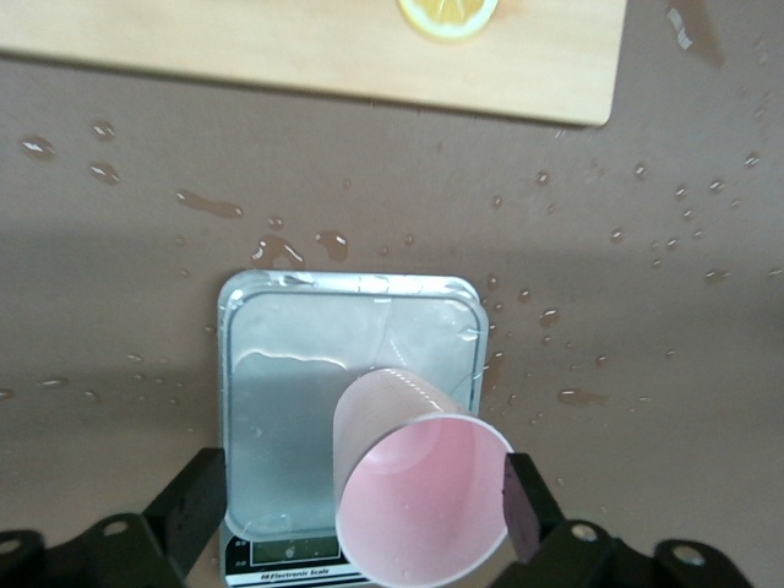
(1) how do i move the hand so it points straight at the pink cup at (423, 495), left/right and up/down
Answer in meters. Roughly is fine.
Solution: 0.02 meters right and 0.04 meters down
(2) what sideways move puts the gripper in line with the grey scale at (295, 368), in meters? Roughly is fine.
Solution: 0.04 meters left
(3) How much further along its pointing direction must the tool tip go to reach the level of the grey scale at (295, 368), in meters? Roughly is fine.
Solution: 0.08 meters
(4) How much more forward travel do the fingers need to be level with the pink cup at (423, 495), in meters? Roughly is fine.
Solution: 0.06 meters
(5) which way in the cam pic up or down so the jaws face the grey scale at (295, 368)
Solution: Up
